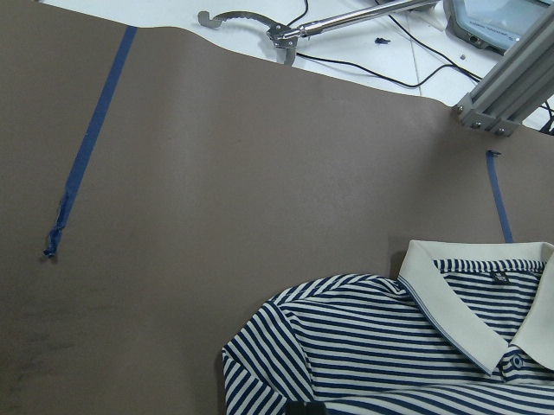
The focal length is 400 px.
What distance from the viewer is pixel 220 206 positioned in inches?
13.14

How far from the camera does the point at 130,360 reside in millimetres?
261

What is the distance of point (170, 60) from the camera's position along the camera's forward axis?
1.305 feet

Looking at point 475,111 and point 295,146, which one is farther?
point 475,111

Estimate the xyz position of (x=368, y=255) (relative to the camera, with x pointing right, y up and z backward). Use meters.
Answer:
(0.079, -0.040, -0.350)

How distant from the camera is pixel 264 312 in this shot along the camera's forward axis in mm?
293

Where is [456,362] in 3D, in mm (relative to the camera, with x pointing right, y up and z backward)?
(142, -121, -319)

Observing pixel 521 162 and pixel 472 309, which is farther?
pixel 521 162

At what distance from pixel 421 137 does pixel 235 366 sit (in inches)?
12.24

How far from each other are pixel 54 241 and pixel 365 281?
0.772 feet

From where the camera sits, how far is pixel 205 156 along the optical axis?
0.354 m

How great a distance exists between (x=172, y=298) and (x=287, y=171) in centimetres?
15.4

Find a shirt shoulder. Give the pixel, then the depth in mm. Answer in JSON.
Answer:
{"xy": [345, 347], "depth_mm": 301}

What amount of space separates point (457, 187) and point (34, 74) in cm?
41.5

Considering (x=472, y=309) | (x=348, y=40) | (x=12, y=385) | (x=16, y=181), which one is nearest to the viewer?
(x=12, y=385)

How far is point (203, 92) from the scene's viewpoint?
0.388 metres

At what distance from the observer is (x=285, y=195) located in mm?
356

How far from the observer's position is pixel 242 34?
0.609m
